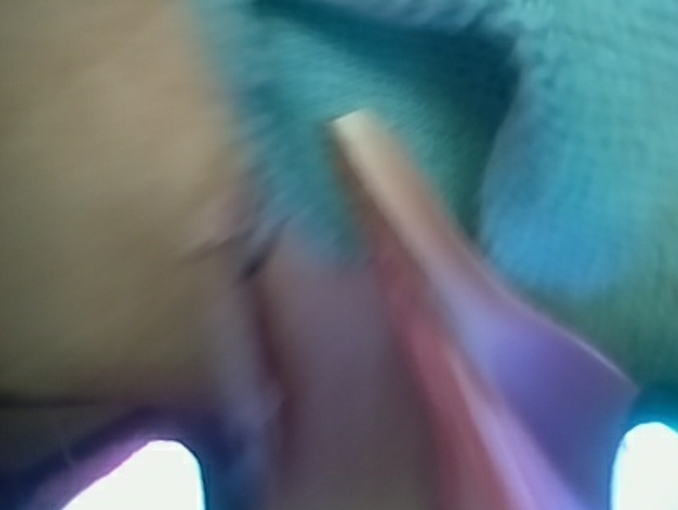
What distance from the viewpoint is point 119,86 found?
85 mm

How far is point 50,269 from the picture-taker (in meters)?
0.084

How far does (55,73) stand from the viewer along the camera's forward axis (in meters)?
0.085

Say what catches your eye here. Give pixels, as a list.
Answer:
- teal cloth (607,90)
- shell (432,373)

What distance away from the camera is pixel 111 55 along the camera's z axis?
0.279 ft

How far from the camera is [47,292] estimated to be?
0.276 ft

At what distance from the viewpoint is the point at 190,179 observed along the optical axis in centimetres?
8.4

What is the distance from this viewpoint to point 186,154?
85mm

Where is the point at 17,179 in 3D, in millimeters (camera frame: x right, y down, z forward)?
(-49, -11, 85)

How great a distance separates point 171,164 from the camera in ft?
0.278
